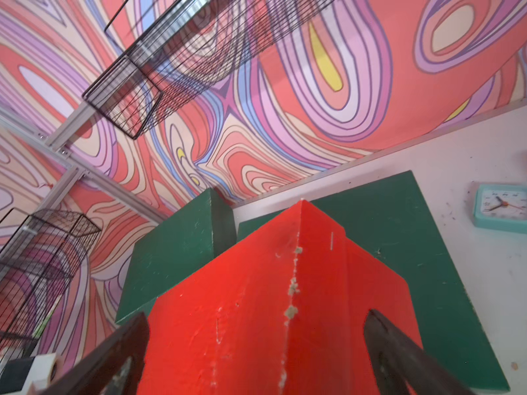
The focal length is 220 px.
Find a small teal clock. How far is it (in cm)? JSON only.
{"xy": [504, 203], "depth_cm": 33.4}
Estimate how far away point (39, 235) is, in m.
0.557
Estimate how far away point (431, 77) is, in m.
0.427
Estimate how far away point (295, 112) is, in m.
0.512
